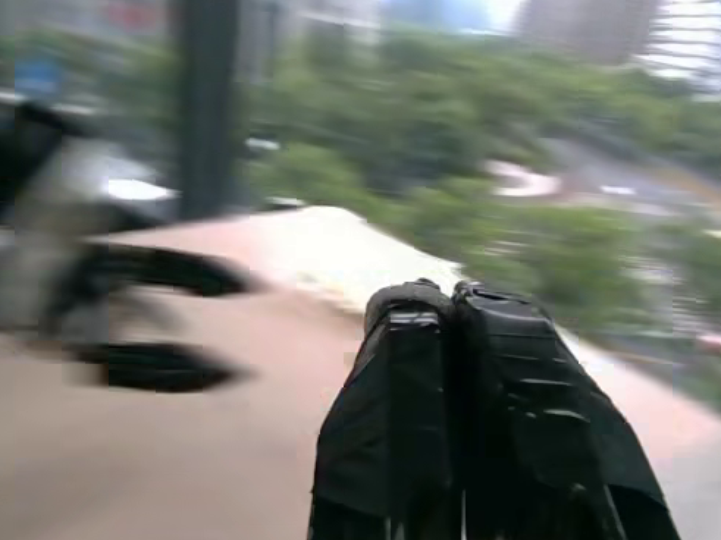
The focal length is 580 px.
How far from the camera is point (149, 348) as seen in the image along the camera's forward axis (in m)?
0.291

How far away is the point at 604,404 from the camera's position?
6.4 cm

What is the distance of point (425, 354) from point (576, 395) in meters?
0.018

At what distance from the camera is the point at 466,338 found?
0.260 ft

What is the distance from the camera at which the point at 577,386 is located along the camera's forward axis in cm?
6.6

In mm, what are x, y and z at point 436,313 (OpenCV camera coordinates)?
(11, 6, 83)

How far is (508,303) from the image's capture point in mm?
83

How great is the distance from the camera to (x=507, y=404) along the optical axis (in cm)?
6.3

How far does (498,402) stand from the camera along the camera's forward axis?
0.213 feet

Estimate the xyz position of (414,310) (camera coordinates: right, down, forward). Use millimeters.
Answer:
(8, 6, 82)

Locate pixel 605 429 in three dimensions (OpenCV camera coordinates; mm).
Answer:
(26, 17, 62)

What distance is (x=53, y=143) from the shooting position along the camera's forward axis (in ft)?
0.860

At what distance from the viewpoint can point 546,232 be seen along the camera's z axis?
91.8 centimetres
